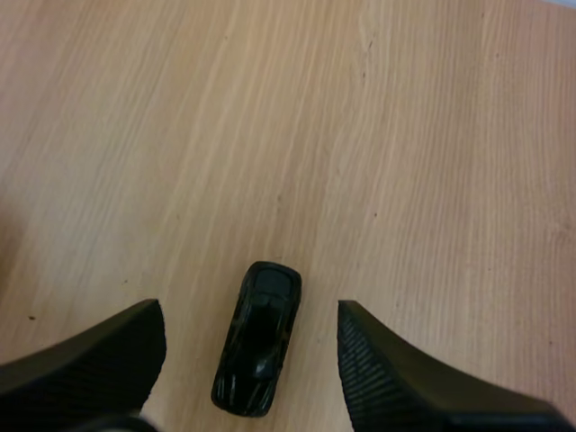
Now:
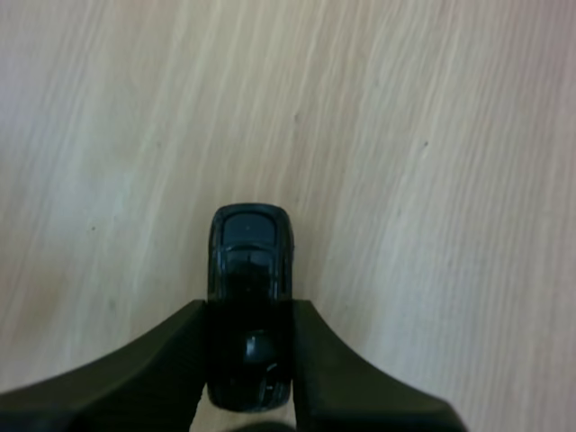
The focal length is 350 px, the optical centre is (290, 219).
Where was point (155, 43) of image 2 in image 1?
[176, 145]
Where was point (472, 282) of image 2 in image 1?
[416, 318]
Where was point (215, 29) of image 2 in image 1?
[220, 134]
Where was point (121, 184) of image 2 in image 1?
[148, 247]
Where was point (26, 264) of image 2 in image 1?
[72, 309]
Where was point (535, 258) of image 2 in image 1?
[462, 299]
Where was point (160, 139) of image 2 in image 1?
[179, 214]
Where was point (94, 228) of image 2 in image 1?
[126, 280]
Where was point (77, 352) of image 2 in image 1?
hidden
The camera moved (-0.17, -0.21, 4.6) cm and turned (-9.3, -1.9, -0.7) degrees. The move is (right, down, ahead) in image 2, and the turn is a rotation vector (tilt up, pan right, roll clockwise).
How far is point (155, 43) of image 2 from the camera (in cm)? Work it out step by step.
In image 1: (176, 145)
Lens distortion: small
With the camera's turn undone = (176, 145) rotated by (9.3, 1.9, 0.7) degrees = (185, 83)
Disparity in y = 83 - 43 = 40 px
Pixels from centre = 83 - 219 = -136 px
Depth = (focal length * move down - pixels from centre * move ahead) / disparity = (350 * (-0.21) - (-136) * 4.6) / 40 = (-73.5 - (-625.6)) / 40 = 552.1 / 40 = 13.8 cm
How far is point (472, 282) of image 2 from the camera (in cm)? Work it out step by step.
In image 1: (416, 318)
Lens distortion: small
With the camera's turn undone = (416, 318) rotated by (9.3, 1.9, 0.7) degrees = (424, 261)
Disparity in x = 424 - 472 = -48 px
Pixels from centre = 424 - 290 = 134 px
Depth = (focal length * move right - pixels from centre * move ahead) / disparity = (350 * (-0.17) - 134 * 4.6) / (-48) = (-59.5 - 616.4) / (-48) = -675.9 / (-48) = 14.1 cm
